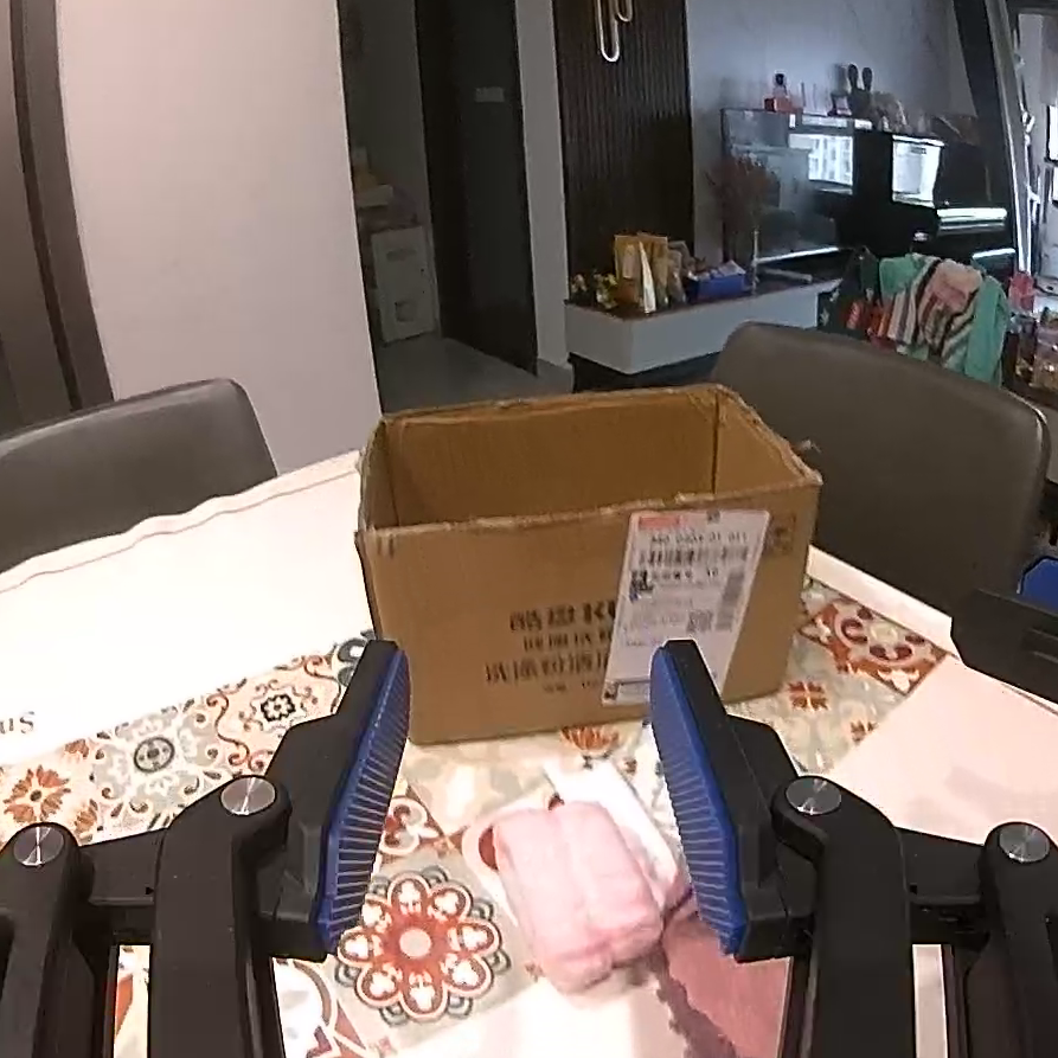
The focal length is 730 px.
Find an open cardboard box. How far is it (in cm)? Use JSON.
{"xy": [587, 571], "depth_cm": 35.5}
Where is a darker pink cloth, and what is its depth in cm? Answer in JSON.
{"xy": [729, 986], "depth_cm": 24.8}
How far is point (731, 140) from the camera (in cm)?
285.2
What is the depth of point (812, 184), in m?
3.192
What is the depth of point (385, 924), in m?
0.297
